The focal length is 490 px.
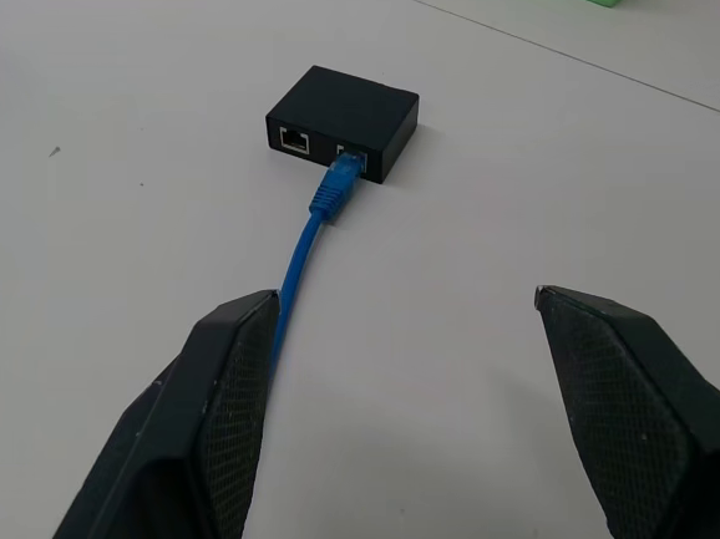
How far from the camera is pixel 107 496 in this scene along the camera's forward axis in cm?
5.6

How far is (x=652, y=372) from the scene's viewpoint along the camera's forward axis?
66mm

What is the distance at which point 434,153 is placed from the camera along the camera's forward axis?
21.5cm

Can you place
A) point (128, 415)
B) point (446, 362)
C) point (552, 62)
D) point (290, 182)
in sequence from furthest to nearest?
1. point (552, 62)
2. point (290, 182)
3. point (446, 362)
4. point (128, 415)

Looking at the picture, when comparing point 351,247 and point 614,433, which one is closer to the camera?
point 614,433

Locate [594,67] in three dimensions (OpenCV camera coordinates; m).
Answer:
(0.132, -0.114, 0.273)

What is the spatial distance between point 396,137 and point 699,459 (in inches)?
6.45

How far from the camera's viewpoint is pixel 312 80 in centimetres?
21.4

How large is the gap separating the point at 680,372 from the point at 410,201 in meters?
0.14

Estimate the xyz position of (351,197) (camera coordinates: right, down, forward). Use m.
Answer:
(-0.003, -0.029, 0.195)

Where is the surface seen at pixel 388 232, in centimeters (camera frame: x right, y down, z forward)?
(1.1, -1.4, 18.4)

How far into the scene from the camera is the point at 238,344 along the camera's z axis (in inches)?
2.92

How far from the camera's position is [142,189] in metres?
0.19

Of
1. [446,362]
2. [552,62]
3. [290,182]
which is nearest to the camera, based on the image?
[446,362]

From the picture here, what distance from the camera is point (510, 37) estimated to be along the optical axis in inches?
11.32

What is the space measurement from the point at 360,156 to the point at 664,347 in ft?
0.47

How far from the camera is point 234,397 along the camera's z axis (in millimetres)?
72

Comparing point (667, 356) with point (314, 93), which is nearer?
point (667, 356)

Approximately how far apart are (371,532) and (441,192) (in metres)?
0.13

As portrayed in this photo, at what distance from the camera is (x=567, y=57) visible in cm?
27.7

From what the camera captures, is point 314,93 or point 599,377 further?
point 314,93

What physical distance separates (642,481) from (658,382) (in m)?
0.01
